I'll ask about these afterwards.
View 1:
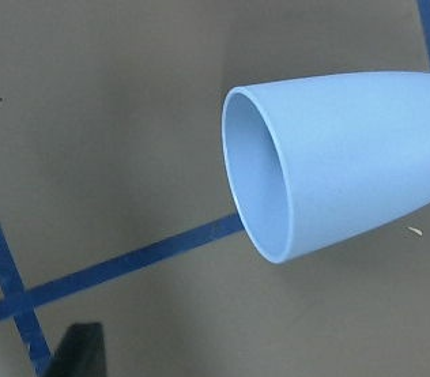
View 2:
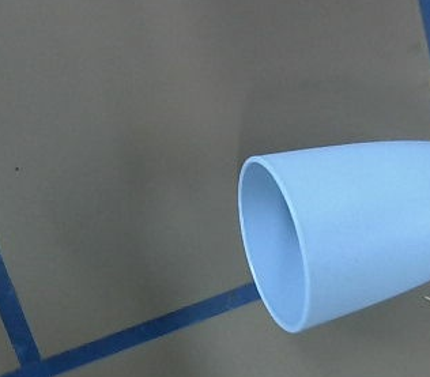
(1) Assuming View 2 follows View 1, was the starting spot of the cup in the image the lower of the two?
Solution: no
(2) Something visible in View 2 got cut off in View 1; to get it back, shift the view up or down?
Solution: up
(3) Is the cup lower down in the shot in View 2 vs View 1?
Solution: yes
